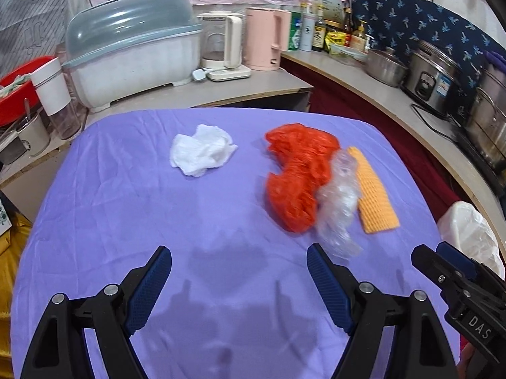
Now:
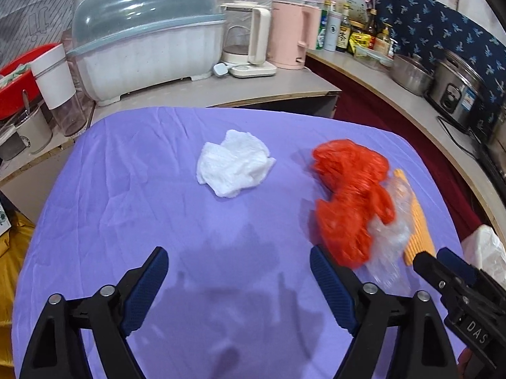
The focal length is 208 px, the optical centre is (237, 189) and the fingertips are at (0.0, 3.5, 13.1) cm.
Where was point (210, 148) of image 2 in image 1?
[181, 138]
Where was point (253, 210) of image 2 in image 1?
[216, 185]
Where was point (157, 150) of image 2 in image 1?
[140, 144]
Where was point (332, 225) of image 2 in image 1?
[277, 190]
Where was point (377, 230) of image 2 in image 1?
[324, 195]
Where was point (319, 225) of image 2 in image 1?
[268, 192]
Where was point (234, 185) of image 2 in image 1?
[198, 165]
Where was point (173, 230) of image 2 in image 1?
[151, 203]
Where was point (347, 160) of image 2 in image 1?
[295, 139]
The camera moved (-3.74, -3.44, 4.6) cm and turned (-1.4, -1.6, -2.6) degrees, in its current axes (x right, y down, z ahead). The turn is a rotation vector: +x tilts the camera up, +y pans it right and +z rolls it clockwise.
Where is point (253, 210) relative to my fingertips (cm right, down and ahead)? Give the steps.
Same point in image 1: (216, 185)
Lens distortion: small
Without the rotation = (216, 185) rotated by (1.4, 1.6, 2.6) degrees = (222, 179)
Disparity in x = 222 - 253 = -31 px
Pixels from centre = 222 - 237 = -15 px
Depth = (focal length * move right - pixels from centre * move ahead) / disparity = (208 * (-3.74) - (-15) * 4.6) / (-31) = (-777.92 - (-69)) / (-31) = -708.92 / (-31) = 22.9 cm
Right of the camera = (x - centre x) * depth / focal length = (253 - 237) * 22.9 / 208 = 1.8 cm
Down from the camera = (y - centre y) * depth / focal length = (210 - 189) * 22.9 / 208 = 2.3 cm
Offset = (right, down, depth) - fingertips = (1.8, 2.3, 22.9) - (0.0, 3.5, 13.1) = (1.8, -1.2, 9.8) cm
Between the fingers? no
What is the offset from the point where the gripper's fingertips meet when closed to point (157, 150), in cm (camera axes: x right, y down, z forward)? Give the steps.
Same point in image 1: (140, 144)
Lens distortion: too large to triangulate
Estimated depth ≈ 26.8 cm
Right of the camera ≈ -11.0 cm
Down from the camera ≈ -5.4 cm
Offset = (right, down, depth) - fingertips = (-11.0, -5.4, 26.8) - (0.0, 3.5, 13.1) = (-11.0, -8.9, 13.7) cm
Between the fingers? no
